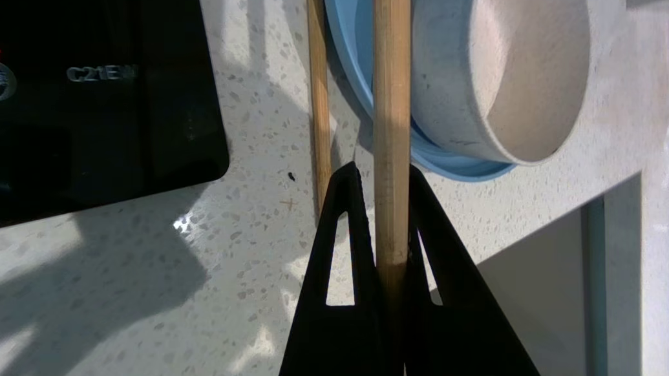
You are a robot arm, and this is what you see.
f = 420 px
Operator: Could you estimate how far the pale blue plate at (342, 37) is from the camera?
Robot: 168 millimeters
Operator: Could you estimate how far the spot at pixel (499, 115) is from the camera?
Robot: 239 millimeters
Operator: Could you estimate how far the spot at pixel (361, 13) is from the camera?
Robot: 184 millimeters
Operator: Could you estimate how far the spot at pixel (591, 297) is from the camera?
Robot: 550 millimeters
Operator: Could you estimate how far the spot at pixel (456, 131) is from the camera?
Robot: 195 millimeters
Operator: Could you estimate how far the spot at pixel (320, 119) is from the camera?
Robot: 184 millimeters
